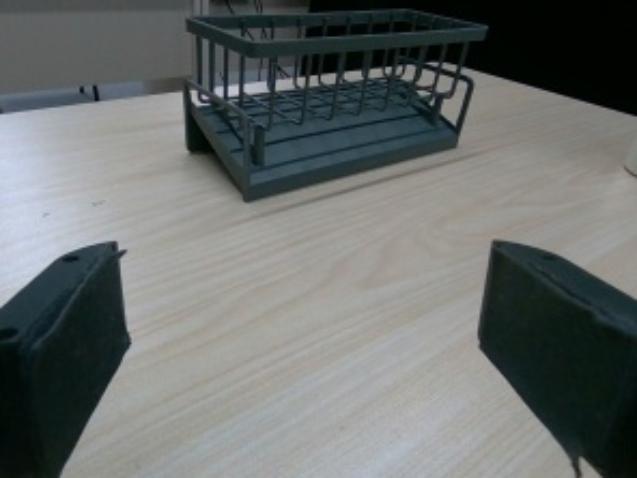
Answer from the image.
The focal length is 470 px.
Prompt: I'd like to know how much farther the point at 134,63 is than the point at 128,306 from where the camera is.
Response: 52.7 inches.

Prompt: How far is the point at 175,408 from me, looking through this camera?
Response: 7.2 inches.

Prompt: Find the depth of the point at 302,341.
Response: 8.8 inches.

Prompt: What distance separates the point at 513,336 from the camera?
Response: 3.6 inches.

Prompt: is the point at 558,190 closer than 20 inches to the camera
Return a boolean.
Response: True

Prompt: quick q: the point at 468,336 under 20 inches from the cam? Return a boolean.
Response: True

